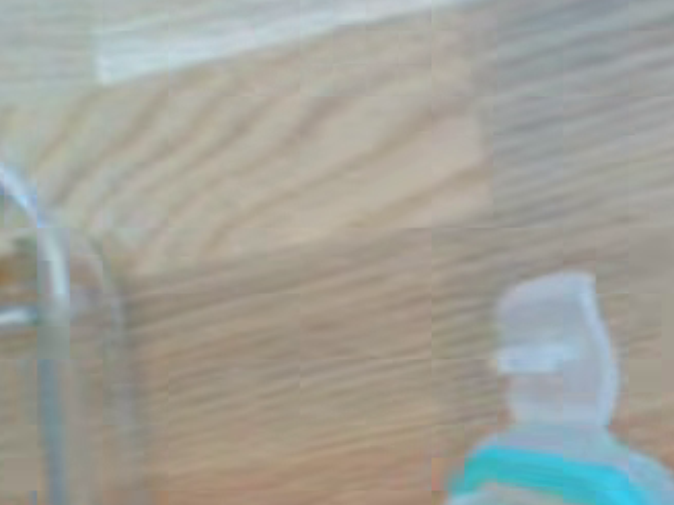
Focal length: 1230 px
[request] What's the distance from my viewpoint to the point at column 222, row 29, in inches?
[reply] 12.7
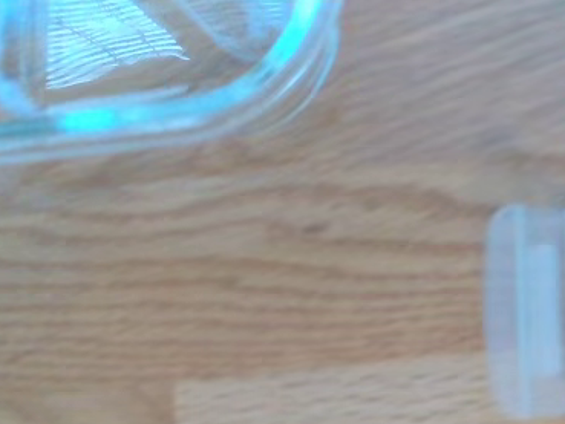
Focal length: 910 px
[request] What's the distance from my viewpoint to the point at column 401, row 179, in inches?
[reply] 9.6
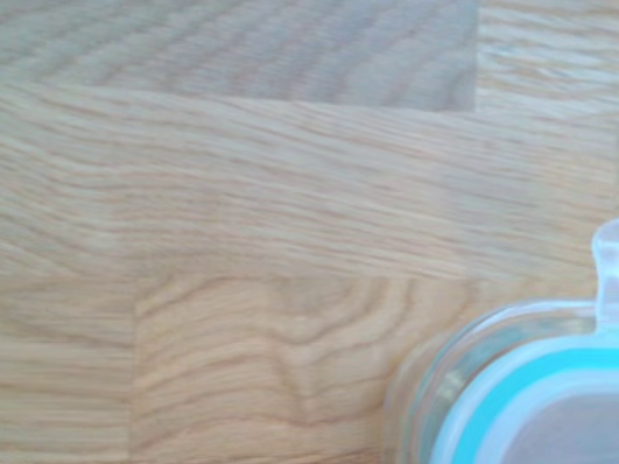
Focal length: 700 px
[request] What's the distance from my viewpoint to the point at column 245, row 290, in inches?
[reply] 7.9
